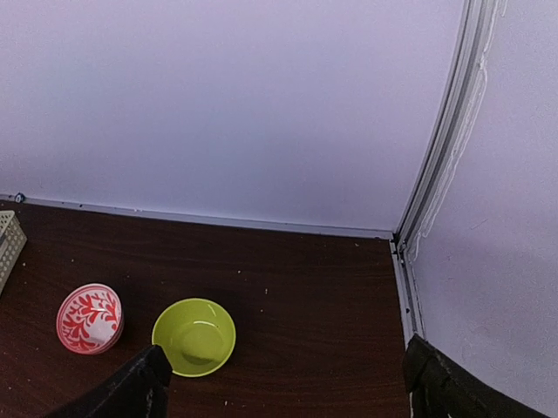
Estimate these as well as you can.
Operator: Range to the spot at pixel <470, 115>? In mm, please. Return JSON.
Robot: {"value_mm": 370}
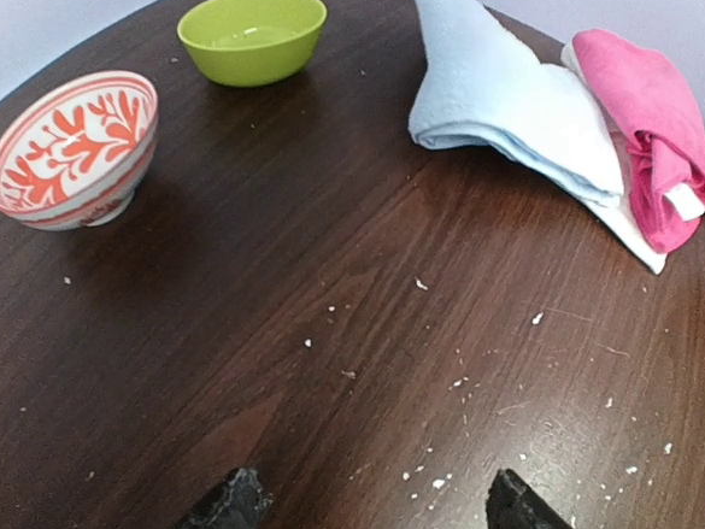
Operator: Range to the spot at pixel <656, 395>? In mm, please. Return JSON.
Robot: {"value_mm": 185}
